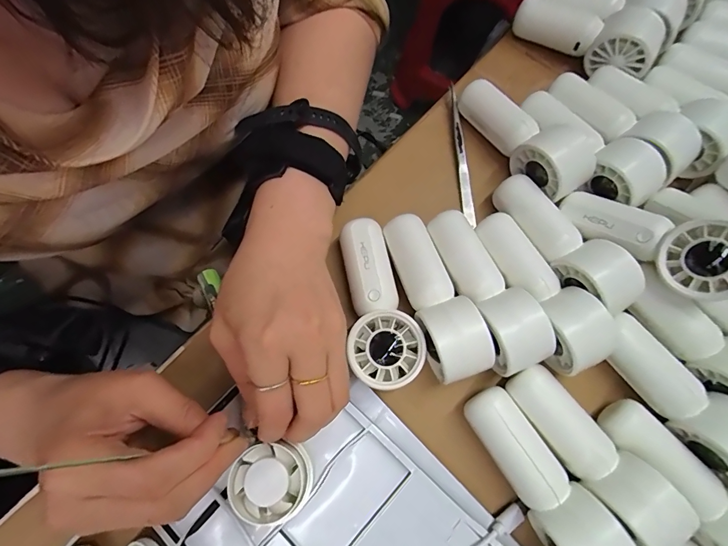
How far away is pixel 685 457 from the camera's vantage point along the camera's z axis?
221 mm

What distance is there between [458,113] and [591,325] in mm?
186

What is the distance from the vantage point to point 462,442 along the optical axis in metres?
0.25

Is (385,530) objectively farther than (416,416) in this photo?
No

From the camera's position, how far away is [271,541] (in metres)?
0.23

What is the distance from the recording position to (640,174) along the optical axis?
27.5 centimetres

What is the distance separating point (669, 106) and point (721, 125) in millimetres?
47

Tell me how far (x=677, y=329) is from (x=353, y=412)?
0.21m

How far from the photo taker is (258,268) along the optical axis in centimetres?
21.3

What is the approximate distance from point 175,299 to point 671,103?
454mm

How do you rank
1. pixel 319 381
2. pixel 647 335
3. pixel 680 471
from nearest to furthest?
pixel 319 381
pixel 680 471
pixel 647 335

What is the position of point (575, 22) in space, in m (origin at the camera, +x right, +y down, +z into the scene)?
(0.171, -0.202, 0.314)

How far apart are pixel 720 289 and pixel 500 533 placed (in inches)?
7.38

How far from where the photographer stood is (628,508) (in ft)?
0.66

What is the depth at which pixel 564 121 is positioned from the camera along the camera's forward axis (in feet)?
0.92

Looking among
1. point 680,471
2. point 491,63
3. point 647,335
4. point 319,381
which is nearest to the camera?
point 319,381

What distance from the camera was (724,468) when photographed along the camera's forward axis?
0.22m

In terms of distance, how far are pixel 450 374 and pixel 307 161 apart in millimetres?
154

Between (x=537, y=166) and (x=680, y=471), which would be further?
(x=537, y=166)

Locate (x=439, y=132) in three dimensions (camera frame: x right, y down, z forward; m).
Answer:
(0.061, -0.113, 0.315)

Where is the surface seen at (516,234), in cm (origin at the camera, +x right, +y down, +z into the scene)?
(10.3, -2.6, 26.3)

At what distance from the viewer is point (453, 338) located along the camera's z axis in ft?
0.71

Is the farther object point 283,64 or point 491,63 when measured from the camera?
point 491,63
